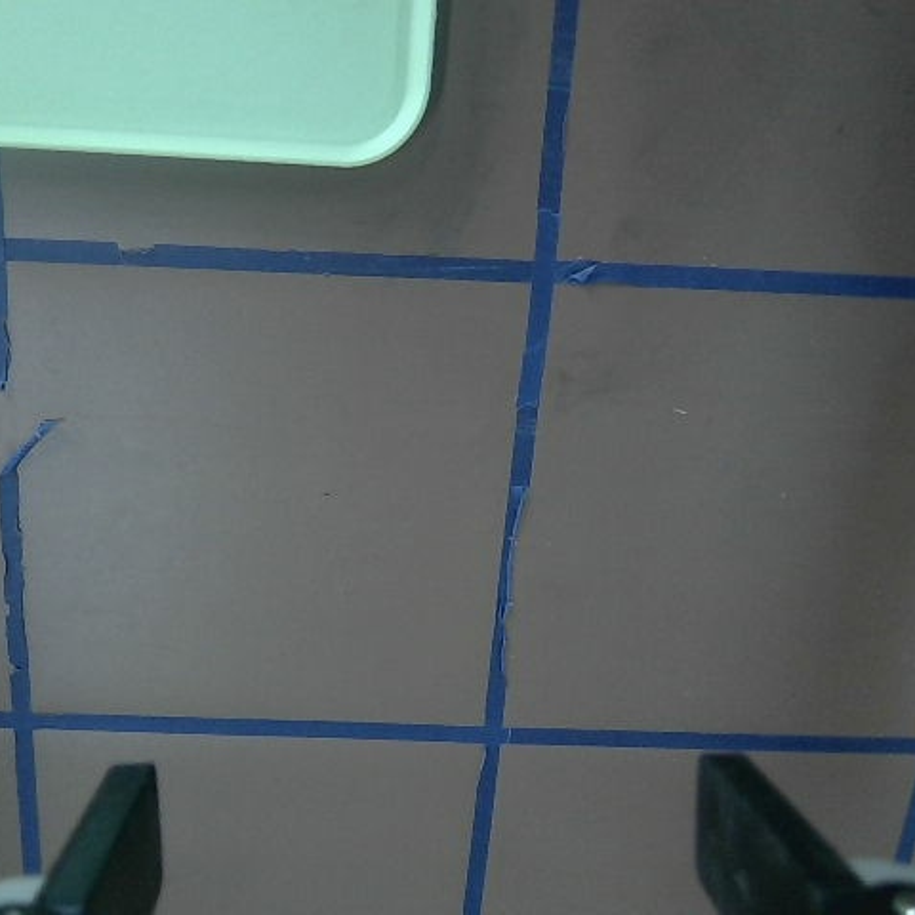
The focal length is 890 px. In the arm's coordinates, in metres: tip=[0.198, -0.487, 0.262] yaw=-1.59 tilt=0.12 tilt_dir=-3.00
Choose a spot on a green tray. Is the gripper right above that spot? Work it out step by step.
Green tray: at (265, 81)
Going straight down, the gripper lands at: (374, 459)
Error right in the image ~ -0.043 m
Error up in the image ~ 0.168 m
Image right, in the arm's axes = (cos(yaw), sin(yaw)) = (cos(-1.59), sin(-1.59)) = (-0.019, -1.000)
Image up, in the arm's axes = (-sin(yaw), cos(yaw)) = (1.000, -0.019)
Move = error right * image right + error up * image up = -0.043 * (-0.019, -1.000) + 0.168 * (1.000, -0.019) = (0.169, 0.040) m
Target = tip + move = (0.198, -0.487) + (0.169, 0.040) = (0.367, -0.447) m
Distance to move = sqrt(0.169**2 + 0.040**2) = 0.174 m
Lined up (within 0.02 m)? 0.174 >= 0.02, so no
